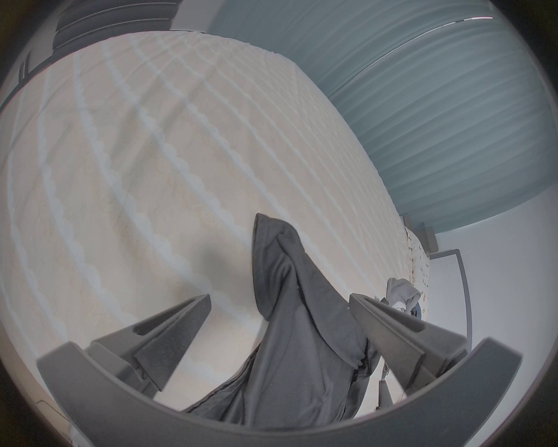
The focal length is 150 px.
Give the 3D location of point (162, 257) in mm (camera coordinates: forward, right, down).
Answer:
(125, -115, 34)

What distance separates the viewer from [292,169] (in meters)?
0.29

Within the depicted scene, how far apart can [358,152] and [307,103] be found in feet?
1.32

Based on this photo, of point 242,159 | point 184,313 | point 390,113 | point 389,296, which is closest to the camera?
point 184,313

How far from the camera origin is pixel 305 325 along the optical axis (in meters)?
0.20

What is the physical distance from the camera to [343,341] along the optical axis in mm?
234

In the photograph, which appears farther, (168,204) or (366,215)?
(366,215)

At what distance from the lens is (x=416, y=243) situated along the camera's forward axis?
91.5 centimetres

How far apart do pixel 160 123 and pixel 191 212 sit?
0.450ft

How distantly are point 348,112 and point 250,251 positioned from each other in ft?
4.57

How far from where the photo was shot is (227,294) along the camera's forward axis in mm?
155

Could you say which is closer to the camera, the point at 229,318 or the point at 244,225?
the point at 229,318

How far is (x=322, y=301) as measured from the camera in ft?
0.75

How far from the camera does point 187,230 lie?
0.15 metres

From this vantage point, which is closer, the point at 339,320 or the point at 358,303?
the point at 358,303

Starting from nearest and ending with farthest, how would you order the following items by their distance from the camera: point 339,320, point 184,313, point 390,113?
point 184,313, point 339,320, point 390,113

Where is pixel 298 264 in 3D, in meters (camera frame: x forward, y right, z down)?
(0.206, 0.028, 0.057)

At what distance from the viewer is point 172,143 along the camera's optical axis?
0.16 m

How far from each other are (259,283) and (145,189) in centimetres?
16.9

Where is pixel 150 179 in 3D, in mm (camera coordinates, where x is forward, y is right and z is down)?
(132, -141, -48)

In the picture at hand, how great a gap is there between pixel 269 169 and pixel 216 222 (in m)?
0.13

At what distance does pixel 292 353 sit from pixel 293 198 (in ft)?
0.80

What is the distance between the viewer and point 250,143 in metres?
0.24
